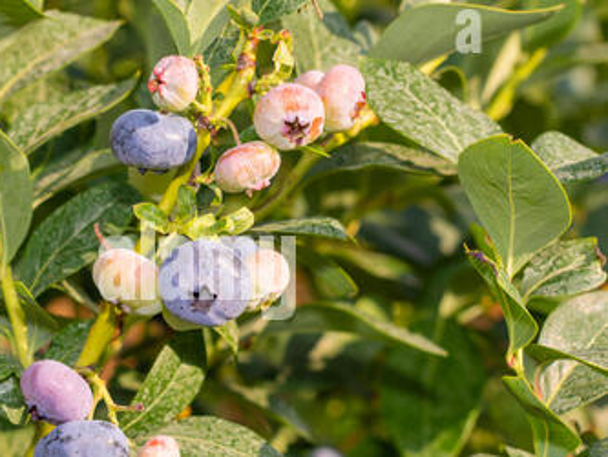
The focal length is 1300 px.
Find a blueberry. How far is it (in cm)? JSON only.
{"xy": [81, 456], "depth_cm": 20.4}
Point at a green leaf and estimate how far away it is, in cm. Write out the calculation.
Location: (355, 324)
Opposite edges: (271, 322), (444, 350)
Span in the image = √((444 − 271)² + (350 − 322)²) = 175 px
Actual span ≈ 3.7 cm
Depth = focal length × actual span ÷ span in the image = 1300 × 3.7 ÷ 175 = 27.5 cm
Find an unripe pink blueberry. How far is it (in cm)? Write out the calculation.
Location: (55, 392)
Opposite edges: (22, 375), (90, 412)
Span in the image = √((90 − 22)² + (412 − 375)²) = 77 px
Actual span ≈ 1.2 cm
Depth = focal length × actual span ÷ span in the image = 1300 × 1.2 ÷ 77 = 20.3 cm
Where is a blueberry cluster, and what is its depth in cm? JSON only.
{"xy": [84, 435], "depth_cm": 20.5}
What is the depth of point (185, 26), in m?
0.218
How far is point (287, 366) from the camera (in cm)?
33.8
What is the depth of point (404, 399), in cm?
31.5
